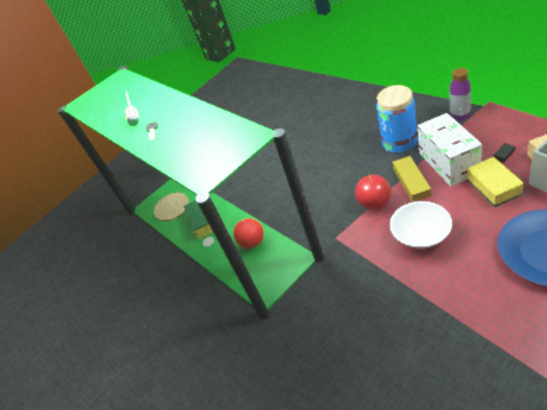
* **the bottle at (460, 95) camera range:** 105.3 cm
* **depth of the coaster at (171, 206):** 114.7 cm
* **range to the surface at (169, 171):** 73.1 cm
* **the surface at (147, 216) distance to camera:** 115.2 cm
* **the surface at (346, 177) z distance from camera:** 107.3 cm
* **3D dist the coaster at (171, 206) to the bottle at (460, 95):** 69.2 cm
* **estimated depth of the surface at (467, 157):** 93.5 cm
